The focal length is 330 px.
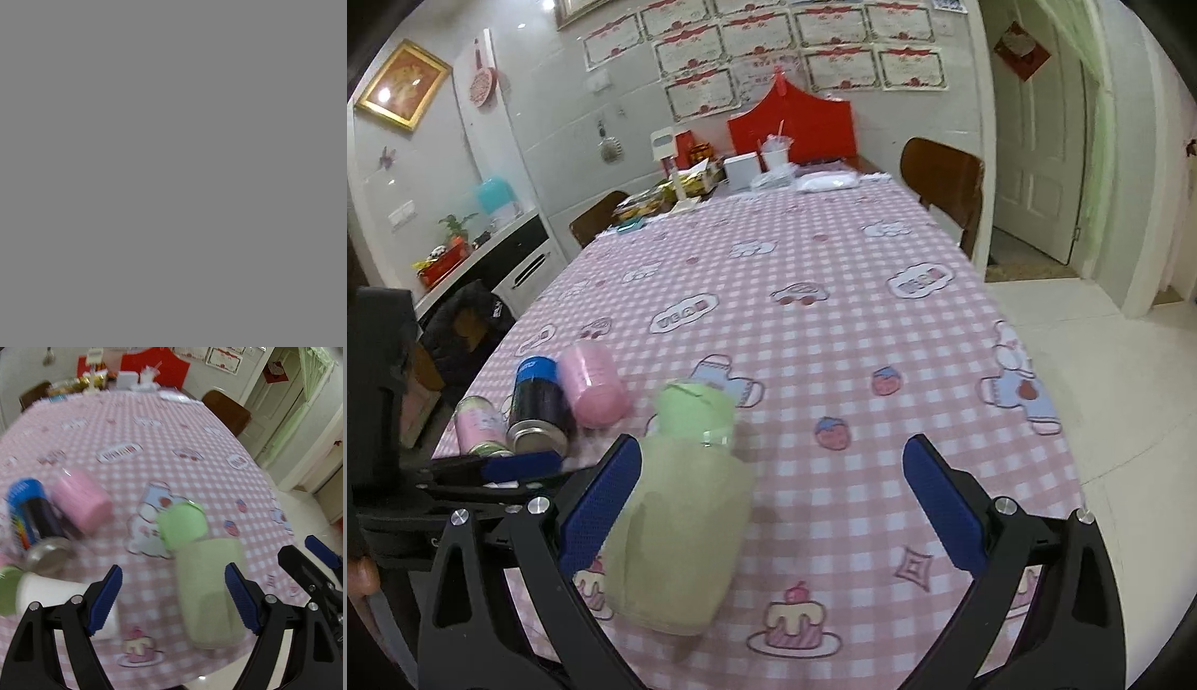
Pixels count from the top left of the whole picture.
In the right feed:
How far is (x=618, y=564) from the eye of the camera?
0.122m

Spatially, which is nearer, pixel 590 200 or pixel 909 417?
pixel 909 417

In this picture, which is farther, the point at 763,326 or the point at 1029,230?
the point at 1029,230

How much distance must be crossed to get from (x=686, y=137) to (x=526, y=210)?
98.3 centimetres

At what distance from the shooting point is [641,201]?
0.891 metres

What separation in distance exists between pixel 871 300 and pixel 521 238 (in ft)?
5.329

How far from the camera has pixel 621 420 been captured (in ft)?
0.963

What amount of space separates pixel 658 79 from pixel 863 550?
4.855 ft

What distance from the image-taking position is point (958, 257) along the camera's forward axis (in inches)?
14.92

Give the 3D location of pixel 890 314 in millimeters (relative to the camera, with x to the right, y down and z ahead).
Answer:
(124, -32, 324)

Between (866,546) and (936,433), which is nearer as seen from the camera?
(866,546)

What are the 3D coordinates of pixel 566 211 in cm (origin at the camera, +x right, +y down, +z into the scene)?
(-102.1, -67.7, 130.9)

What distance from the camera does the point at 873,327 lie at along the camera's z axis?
315 millimetres

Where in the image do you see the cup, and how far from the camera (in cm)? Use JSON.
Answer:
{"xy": [679, 536], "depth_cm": 13.6}

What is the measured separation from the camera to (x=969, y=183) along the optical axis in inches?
21.58

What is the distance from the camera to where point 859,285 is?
37.5cm

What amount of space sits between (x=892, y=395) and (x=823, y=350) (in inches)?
3.24

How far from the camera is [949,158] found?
24.41 inches
